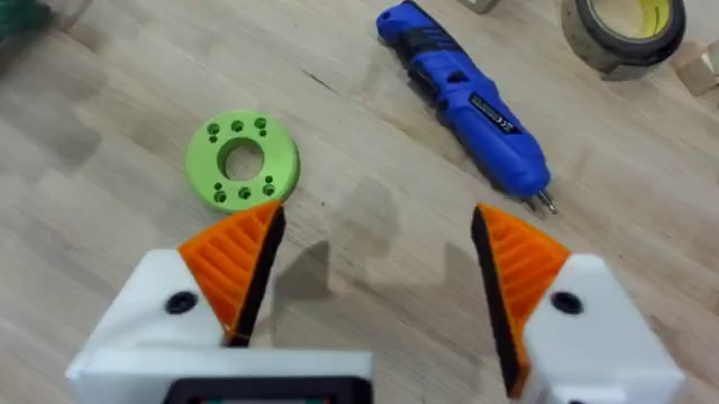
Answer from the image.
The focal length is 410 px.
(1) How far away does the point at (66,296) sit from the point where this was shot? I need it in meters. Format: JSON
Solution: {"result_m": 0.321}
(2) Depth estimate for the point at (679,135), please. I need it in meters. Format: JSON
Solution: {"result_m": 0.391}
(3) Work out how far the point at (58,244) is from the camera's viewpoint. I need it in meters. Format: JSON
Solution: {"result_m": 0.329}
